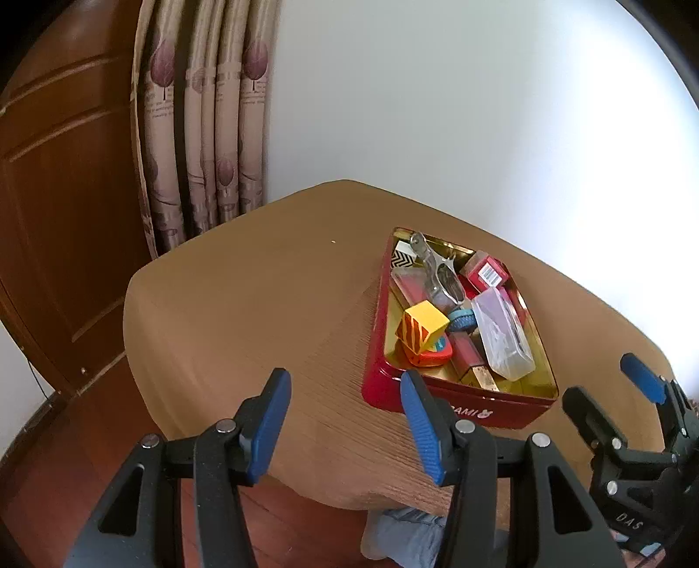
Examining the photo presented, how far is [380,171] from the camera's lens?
658 mm

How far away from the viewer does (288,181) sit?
32.23 inches

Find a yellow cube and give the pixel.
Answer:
[426,323]

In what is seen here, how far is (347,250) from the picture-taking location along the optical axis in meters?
0.41

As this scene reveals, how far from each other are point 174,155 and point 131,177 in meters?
0.14

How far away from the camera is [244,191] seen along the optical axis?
81.8 cm

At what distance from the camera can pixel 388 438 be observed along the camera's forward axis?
7.86 inches

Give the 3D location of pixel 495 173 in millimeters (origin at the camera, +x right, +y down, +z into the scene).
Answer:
(347, -293, 511)

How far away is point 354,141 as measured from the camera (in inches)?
25.28

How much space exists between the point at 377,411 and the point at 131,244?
864 mm

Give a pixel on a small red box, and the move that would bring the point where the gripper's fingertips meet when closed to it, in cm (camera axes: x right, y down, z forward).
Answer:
(485, 271), offset (18.0, -7.0, 18.6)

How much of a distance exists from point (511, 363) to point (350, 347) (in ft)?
0.53

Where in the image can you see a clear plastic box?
(502, 336)

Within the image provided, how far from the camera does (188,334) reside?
247 mm

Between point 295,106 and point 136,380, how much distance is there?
82.5 cm

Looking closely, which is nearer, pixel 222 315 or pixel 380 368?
pixel 380 368

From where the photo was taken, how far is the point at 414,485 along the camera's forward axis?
170 mm

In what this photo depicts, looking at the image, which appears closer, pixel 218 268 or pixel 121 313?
pixel 218 268

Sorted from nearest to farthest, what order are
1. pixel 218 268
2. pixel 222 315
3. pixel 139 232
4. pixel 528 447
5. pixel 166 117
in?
pixel 528 447 < pixel 222 315 < pixel 218 268 < pixel 166 117 < pixel 139 232

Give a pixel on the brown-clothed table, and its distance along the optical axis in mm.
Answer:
[261,306], 292 mm

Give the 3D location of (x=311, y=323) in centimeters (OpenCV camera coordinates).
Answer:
(-3.8, 2.7, 28.5)

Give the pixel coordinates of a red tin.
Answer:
(459, 408)
